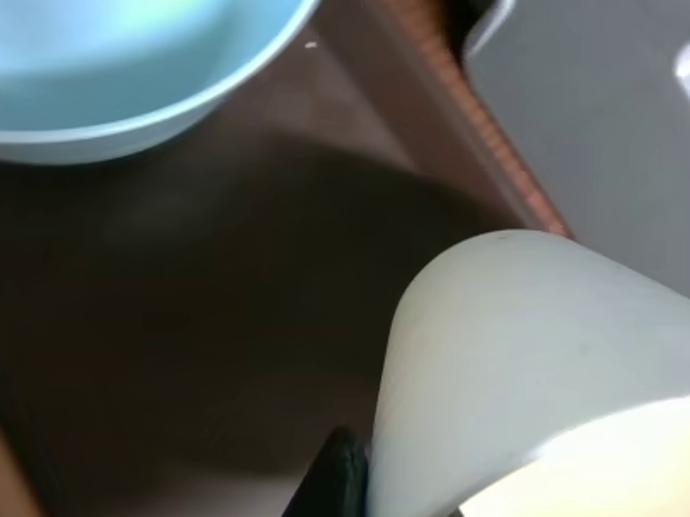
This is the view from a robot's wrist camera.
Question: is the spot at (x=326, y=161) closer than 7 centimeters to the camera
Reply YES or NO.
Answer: NO.

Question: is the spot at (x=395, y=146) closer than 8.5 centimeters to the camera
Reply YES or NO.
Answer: NO.

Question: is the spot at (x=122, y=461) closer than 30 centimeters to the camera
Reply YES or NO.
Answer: YES.

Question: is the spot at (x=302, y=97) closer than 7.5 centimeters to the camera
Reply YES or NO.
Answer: NO.

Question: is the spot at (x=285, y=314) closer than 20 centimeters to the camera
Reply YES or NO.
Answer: YES.

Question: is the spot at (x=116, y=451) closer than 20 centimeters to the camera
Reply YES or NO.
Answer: YES.

